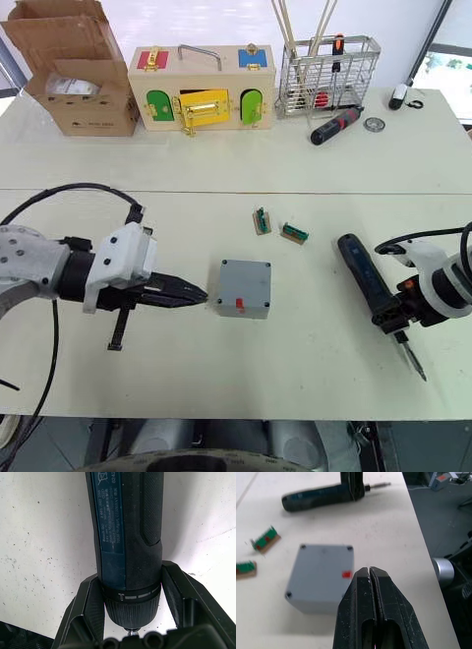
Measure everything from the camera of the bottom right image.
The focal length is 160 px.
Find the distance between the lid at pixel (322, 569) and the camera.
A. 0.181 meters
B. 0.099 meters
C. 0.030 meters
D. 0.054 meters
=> A
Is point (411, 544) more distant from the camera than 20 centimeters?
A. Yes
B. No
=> A
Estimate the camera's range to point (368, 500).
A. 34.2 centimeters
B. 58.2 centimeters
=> A
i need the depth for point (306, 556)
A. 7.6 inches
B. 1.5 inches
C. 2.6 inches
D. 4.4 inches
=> A
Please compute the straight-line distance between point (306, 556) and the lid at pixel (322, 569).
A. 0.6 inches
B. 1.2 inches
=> B
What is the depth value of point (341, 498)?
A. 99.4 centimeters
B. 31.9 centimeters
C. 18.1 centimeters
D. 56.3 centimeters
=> B
